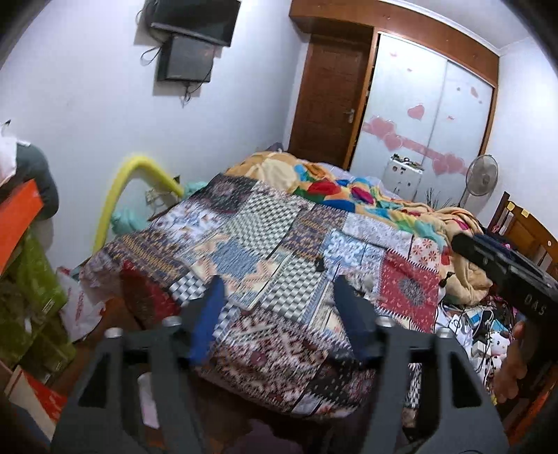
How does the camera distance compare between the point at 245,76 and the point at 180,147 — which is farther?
the point at 245,76

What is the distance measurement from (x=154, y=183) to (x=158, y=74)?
681 millimetres

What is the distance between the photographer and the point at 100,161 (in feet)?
2.503

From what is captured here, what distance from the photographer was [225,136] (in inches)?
67.56

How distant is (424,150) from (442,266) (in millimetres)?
1768

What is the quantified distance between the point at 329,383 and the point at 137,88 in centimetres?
141.6

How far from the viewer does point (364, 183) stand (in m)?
1.152

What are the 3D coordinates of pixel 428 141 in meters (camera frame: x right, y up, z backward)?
(1.586, 0.887, -1.746)

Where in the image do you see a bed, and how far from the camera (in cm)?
[265, 224], 70.8 cm

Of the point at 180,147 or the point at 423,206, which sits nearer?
the point at 423,206

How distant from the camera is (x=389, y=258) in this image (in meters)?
0.631

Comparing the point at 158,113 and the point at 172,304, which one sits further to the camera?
the point at 158,113

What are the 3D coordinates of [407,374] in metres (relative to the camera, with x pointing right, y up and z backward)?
(0.044, -0.052, -0.051)

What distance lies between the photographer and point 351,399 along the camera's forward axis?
1.059 feet

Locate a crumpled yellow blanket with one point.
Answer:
(466,284)

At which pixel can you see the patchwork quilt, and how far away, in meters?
(251, 244), 0.622 meters

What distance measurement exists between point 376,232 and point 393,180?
1.382 metres

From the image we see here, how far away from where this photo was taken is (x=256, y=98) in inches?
74.61

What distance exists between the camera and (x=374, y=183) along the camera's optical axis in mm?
1245

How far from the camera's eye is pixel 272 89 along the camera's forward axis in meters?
2.092

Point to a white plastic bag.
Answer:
(82,307)
